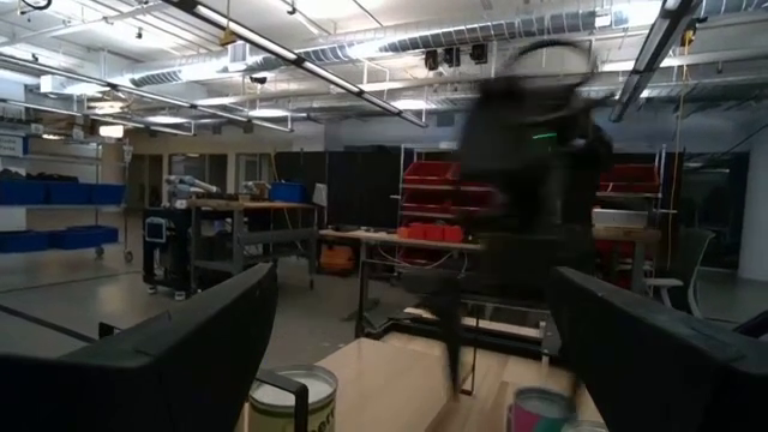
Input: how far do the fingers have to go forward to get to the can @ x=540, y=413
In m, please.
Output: 0.203
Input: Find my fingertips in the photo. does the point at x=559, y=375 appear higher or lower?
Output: lower
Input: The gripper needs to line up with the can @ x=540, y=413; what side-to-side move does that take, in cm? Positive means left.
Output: -14.5
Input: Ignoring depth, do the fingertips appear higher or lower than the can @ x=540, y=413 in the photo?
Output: higher
